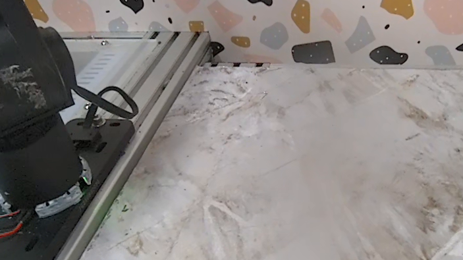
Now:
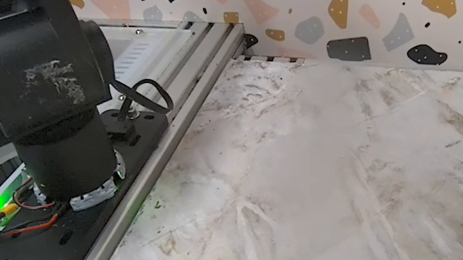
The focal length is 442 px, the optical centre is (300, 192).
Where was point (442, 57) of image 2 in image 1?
[403, 57]
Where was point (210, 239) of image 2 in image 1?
[177, 238]
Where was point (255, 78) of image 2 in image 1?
[220, 83]
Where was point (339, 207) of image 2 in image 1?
[304, 200]
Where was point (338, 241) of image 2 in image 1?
[303, 233]
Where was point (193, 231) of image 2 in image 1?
[160, 231]
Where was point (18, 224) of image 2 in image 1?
out of view
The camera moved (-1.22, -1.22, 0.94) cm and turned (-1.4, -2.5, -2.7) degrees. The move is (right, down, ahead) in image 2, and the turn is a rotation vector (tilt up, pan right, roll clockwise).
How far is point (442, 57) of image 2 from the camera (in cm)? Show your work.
Same point in image 1: (403, 57)
Lens distortion: small, but non-square pixels can throw off triangulation
Depth by eye ≈ 56.8 cm
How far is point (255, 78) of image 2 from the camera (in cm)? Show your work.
Same point in image 1: (220, 83)
Lens distortion: small, but non-square pixels can throw off triangulation
Depth by eye ≈ 49.4 cm
